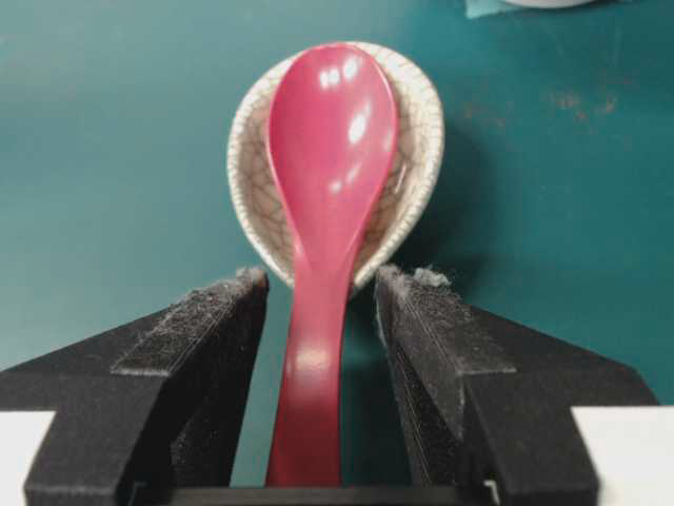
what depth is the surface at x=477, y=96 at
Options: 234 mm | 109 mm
234 mm
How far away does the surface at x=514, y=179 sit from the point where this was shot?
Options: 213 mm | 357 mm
213 mm
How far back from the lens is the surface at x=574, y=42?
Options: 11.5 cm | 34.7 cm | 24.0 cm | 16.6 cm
24.0 cm
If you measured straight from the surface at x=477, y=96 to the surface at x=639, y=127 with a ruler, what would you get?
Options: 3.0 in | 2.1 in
2.1 in
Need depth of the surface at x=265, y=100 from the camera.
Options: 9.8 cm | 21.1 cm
21.1 cm
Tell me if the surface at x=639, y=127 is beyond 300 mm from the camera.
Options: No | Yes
No
